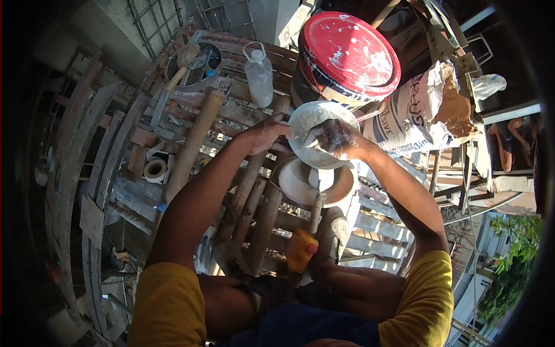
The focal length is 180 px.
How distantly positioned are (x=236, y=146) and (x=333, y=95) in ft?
0.975

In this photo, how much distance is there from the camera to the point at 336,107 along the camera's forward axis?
1.272 ft

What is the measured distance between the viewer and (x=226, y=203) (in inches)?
23.57

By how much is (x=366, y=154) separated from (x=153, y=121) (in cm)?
79.7

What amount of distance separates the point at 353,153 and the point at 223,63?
0.722 meters

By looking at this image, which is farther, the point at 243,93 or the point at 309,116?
the point at 243,93

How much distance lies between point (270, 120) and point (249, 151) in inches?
3.04

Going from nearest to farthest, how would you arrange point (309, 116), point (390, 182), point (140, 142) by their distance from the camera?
1. point (390, 182)
2. point (309, 116)
3. point (140, 142)

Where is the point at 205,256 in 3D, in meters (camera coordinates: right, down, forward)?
(-0.265, 0.301, 0.566)

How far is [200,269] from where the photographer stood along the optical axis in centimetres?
56.0

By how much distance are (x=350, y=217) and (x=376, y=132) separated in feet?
1.116

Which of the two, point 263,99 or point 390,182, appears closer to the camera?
point 390,182

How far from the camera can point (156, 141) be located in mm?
610

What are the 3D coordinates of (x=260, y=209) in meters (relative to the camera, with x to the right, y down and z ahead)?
(-0.064, 0.129, 0.640)

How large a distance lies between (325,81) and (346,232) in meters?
0.488

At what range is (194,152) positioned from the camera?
0.602 m

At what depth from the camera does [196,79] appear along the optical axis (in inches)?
23.27

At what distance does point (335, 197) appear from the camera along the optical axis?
0.606m

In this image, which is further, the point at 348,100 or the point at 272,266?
the point at 272,266

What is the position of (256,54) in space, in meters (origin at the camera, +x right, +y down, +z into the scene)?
(-0.058, -0.320, 0.395)

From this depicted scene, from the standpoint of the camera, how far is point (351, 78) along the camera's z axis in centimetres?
35.8

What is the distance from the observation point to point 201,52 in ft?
2.009

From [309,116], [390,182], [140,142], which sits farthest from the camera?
[140,142]
